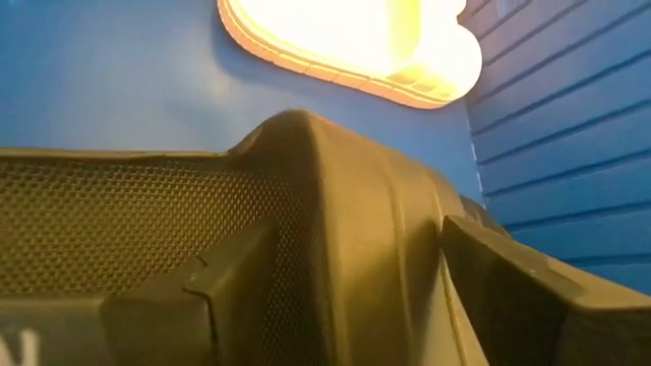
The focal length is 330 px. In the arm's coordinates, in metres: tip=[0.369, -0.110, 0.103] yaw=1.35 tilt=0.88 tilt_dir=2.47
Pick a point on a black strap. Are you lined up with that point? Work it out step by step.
Black strap: pixel (346, 215)
Spot straight below the gripper: (357, 238)
Offset right in the image ≈ -0.015 m
Offset up in the image ≈ 0.001 m
Image right, in the arm's axes = (cos(yaw), sin(yaw)) = (cos(1.35), sin(1.35)) = (0.219, 0.976)
Image up, in the arm's axes = (-sin(yaw), cos(yaw)) = (-0.976, 0.219)
Move = offset right * image right + offset up * image up = -0.015 * (0.219, 0.976) + 0.001 * (-0.976, 0.219) = (-0.004, -0.014) m
Target = tip + move = (0.369, -0.110) + (-0.004, -0.014) = (0.365, -0.124) m
Distance to move = sqrt((-0.004)^2 + (-0.014)^2) = 0.015 m
Lined up (within 0.02 m)? 0.015 < 0.02, so yes
